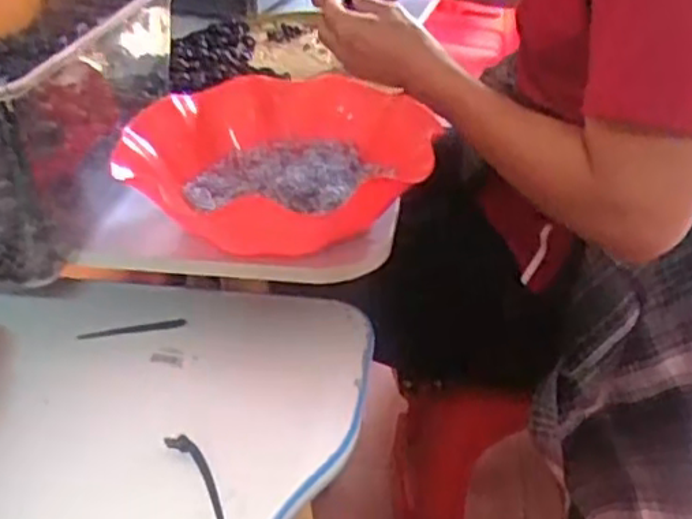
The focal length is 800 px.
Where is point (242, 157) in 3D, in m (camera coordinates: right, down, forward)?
(-0.082, -0.080, 0.628)

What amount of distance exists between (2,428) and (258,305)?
20.8cm

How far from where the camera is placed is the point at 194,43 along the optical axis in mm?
853

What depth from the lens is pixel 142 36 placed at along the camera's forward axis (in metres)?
0.867

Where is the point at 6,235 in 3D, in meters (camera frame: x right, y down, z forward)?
(-0.237, -0.017, 0.546)

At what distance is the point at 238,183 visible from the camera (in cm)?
61.1

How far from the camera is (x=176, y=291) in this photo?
635 millimetres

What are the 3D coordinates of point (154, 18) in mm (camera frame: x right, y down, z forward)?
(-207, -260, 857)

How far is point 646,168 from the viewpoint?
0.584m

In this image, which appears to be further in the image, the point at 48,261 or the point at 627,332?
the point at 627,332

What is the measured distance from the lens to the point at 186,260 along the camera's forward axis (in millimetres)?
547

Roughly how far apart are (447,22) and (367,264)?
6.893ft

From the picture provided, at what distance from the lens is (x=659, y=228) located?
616 millimetres

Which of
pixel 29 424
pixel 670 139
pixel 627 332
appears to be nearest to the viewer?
pixel 29 424

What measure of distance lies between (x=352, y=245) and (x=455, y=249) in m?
0.346

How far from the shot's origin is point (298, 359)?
1.934 ft

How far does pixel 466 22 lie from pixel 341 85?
2.109m

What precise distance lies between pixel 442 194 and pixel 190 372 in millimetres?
343

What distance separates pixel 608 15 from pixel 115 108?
373 mm

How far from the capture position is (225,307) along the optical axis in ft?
2.034

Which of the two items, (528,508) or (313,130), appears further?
(528,508)

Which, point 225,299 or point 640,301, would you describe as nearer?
point 225,299

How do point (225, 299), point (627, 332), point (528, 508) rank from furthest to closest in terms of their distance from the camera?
point (528, 508)
point (627, 332)
point (225, 299)
